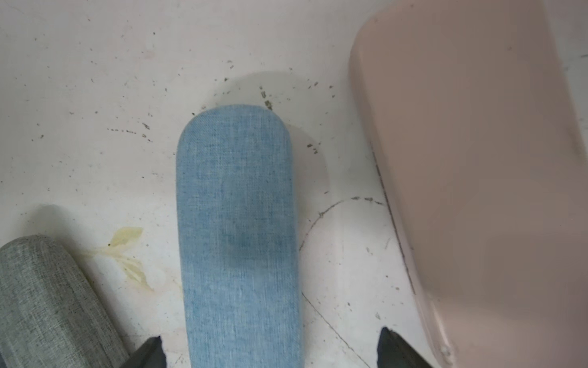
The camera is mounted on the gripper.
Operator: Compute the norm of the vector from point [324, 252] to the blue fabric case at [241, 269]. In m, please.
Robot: ~0.053m
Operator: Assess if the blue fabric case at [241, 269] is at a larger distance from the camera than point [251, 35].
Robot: No
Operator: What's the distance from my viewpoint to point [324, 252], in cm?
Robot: ~15.7cm
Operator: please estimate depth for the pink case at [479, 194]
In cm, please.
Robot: ~11.9cm
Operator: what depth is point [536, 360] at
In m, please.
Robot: ~0.120m
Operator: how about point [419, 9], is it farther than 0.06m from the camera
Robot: Yes
